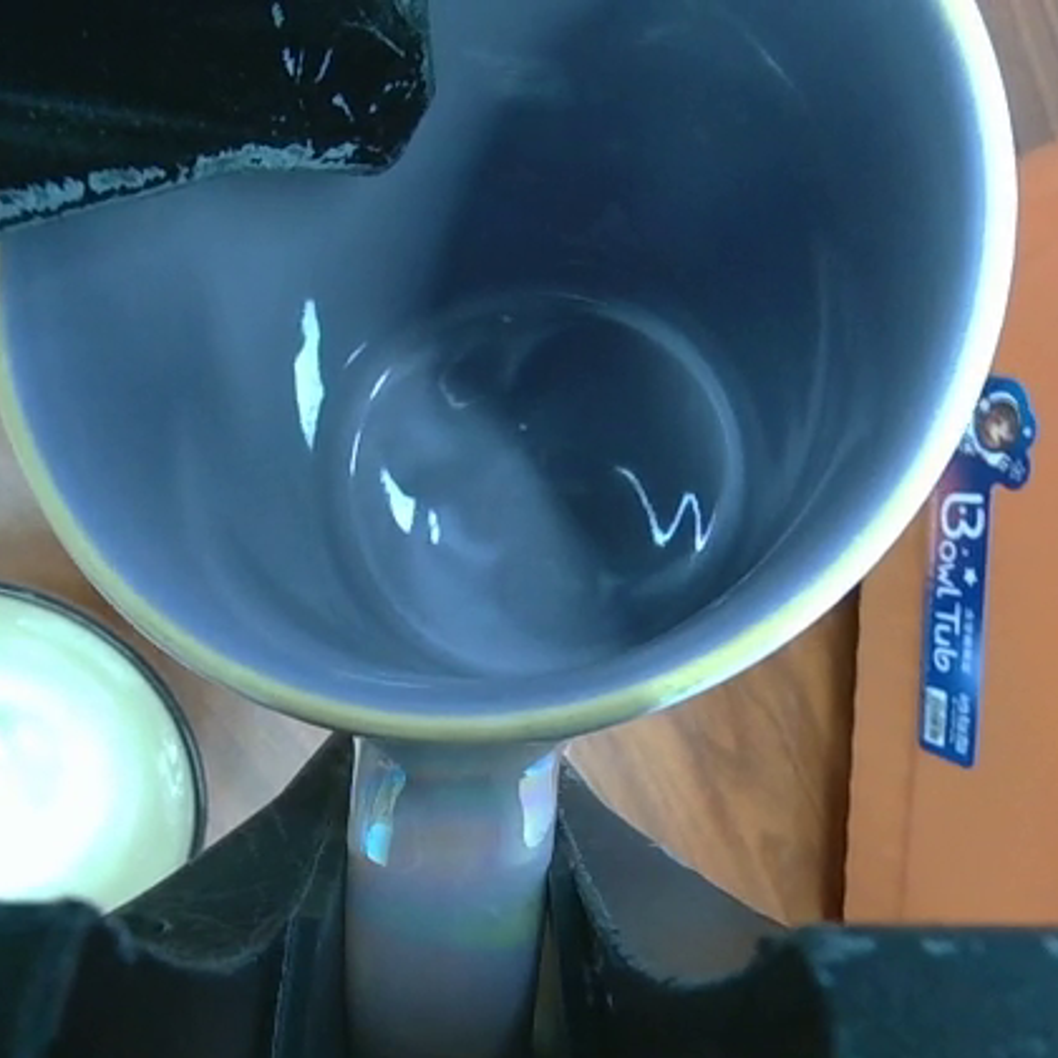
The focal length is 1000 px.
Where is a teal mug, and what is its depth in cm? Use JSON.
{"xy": [477, 447], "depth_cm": 15.4}
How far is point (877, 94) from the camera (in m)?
0.087
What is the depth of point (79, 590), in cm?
32.0
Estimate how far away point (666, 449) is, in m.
0.147
